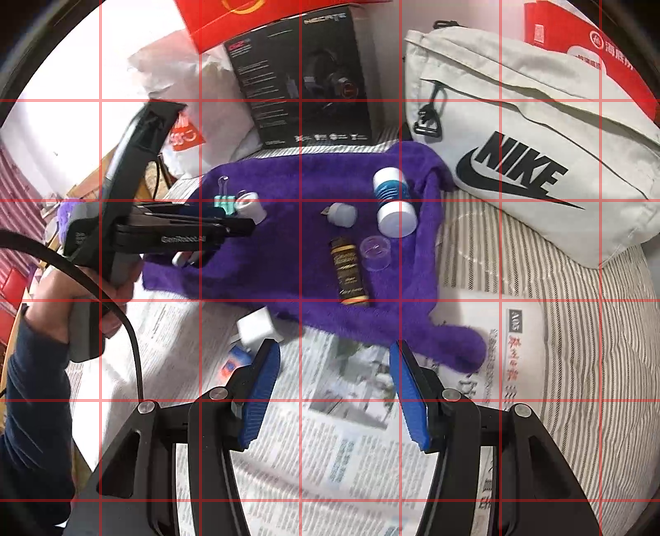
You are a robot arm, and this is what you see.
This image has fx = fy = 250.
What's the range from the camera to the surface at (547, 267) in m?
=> 0.192 m
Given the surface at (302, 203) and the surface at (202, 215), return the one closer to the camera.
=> the surface at (202, 215)
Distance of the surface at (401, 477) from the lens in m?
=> 0.131 m
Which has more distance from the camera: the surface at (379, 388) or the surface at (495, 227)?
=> the surface at (495, 227)
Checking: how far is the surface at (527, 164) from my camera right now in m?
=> 0.169 m
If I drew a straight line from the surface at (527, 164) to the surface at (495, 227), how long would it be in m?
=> 0.081 m
